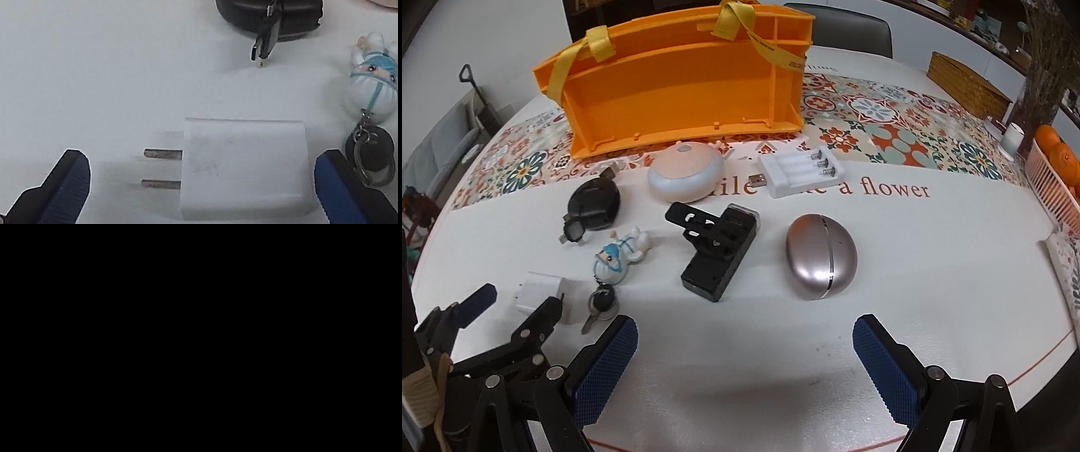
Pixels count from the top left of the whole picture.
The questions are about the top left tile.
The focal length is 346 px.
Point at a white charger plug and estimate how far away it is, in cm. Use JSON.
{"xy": [242, 166], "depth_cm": 11.6}
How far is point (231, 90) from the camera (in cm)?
16.2
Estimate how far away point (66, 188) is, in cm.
9.1
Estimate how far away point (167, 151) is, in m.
0.141
